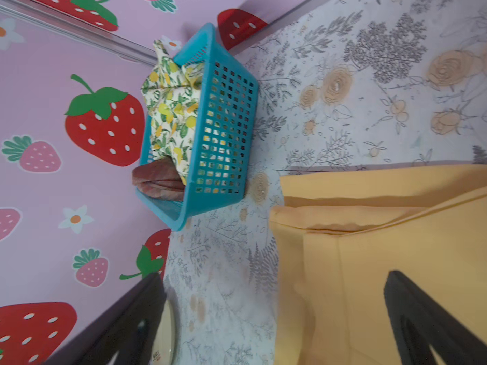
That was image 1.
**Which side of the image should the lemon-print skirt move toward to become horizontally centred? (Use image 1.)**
right

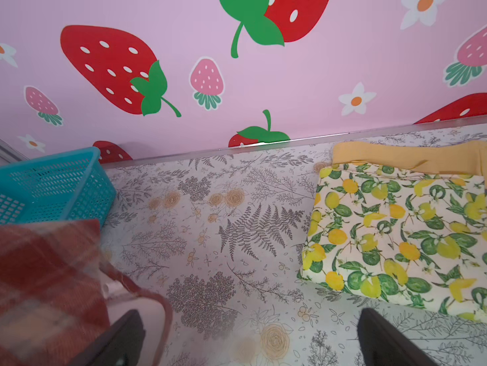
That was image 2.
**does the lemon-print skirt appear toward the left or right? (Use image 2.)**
right

